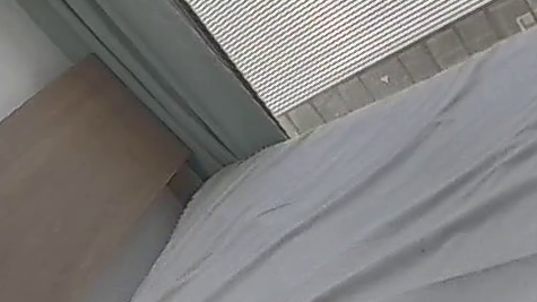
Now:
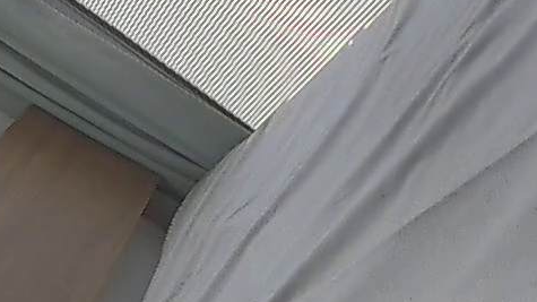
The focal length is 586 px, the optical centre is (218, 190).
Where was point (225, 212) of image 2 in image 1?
[255, 206]
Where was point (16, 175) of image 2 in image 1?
[65, 118]
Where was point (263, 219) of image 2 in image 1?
[298, 229]
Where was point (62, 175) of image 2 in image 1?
[106, 128]
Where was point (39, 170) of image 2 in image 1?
[86, 117]
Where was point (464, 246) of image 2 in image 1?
out of view
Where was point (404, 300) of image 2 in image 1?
out of view
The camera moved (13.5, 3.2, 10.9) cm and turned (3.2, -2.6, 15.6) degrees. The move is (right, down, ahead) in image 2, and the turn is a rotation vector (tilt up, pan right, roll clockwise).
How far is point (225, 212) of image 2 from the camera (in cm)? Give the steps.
In image 1: (255, 206)
Lens distortion: small
Corrected for the turn = (255, 206) rotated by (-3.2, 2.6, -15.6) degrees = (289, 224)
Parallax in x = 289 - 225 = 64 px
Pixels from centre = 289 - 218 = 71 px
Depth = (focal length × move right - pixels from centre × move ahead) / parallax = (586 × 13.5 - 71 × 10.9) / 64 = (7911 - 773.9) / 64 = 7137.1 / 64 = 111.5 cm
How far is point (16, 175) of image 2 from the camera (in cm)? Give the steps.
In image 1: (65, 118)
Lens distortion: too large to triangulate
Estimated depth ≈ 132.7 cm
